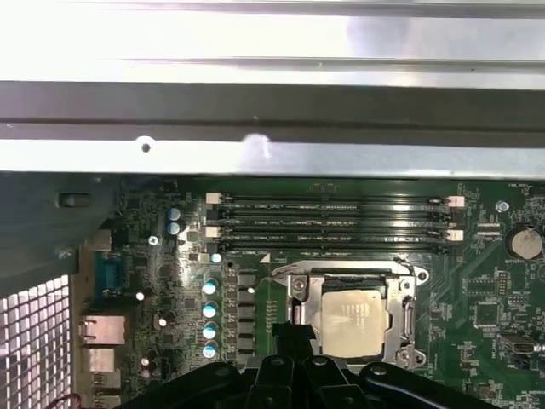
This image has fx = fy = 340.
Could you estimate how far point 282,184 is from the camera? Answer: The estimated depth of point 282,184 from the camera is 222 mm.
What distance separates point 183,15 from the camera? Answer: The estimated depth of point 183,15 from the camera is 235 mm.
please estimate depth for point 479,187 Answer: In this image, the depth of point 479,187 is roughly 224 mm.
